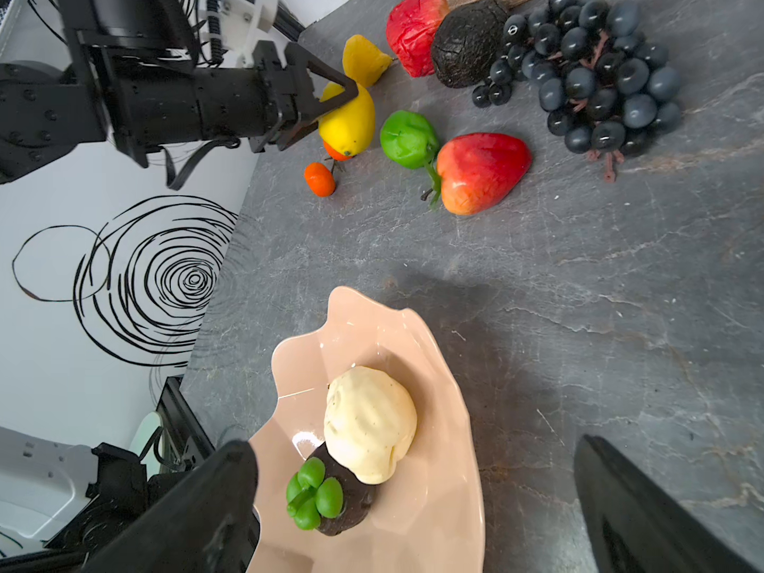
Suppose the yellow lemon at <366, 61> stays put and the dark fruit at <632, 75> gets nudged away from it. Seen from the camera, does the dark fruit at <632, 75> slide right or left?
right
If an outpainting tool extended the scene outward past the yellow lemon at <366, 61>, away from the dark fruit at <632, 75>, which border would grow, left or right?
left
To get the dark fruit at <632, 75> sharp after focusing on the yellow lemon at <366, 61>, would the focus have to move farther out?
no
